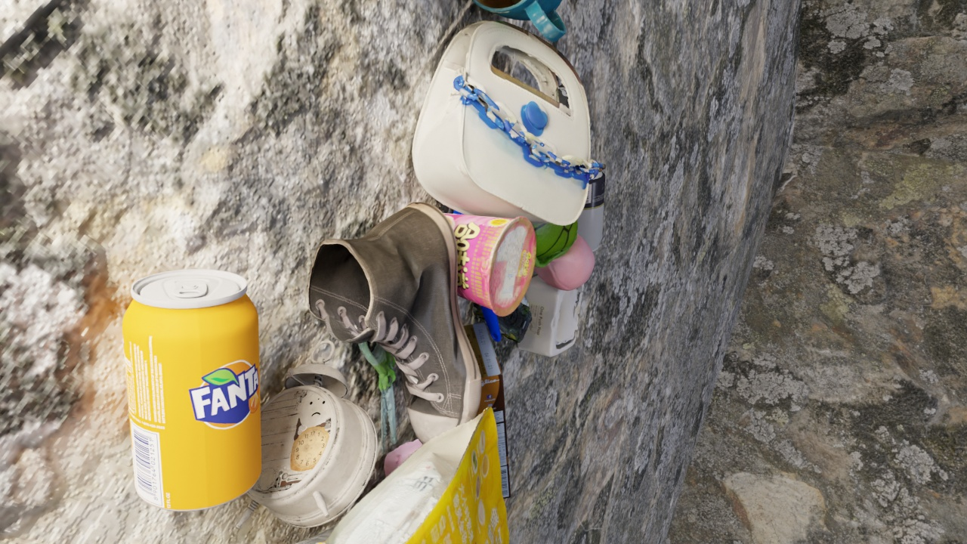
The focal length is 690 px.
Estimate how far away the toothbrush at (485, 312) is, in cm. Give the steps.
Opposite edges: (451, 210), (492, 339)
Physical size parallel to the image plane ≈ 15.4 cm
Size in the image = sqrt((492 - 451)^2 + (339 - 210)^2) = 135 px
Distance = focal length * physical size / size in the image = 690 * 15.4 / 135 = 78.7 cm
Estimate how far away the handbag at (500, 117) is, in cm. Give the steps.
Opposite edges: (504, 23), (504, 217)
Physical size parallel to the image plane ≈ 19.4 cm
Size in the image = 217 - 23 = 194 px
Distance = focal length * physical size / size in the image = 690 * 19.4 / 194 = 69.0 cm
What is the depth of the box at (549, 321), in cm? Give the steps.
Opposite edges: (538, 276), (527, 351)
Physical size parallel to the image plane ≈ 10.6 cm
Size in the image = sqrt((538 - 527)^2 + (351 - 276)^2) = 76 px
Distance = focal length * physical size / size in the image = 690 * 10.6 / 76 = 96.2 cm
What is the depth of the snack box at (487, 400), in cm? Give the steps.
Opposite edges: (478, 322), (508, 497)
Physical size parallel to the image plane ≈ 20.9 cm
Size in the image = sqrt((508 - 478)^2 + (497 - 322)^2) = 178 px
Distance = focal length * physical size / size in the image = 690 * 20.9 / 178 = 81.0 cm
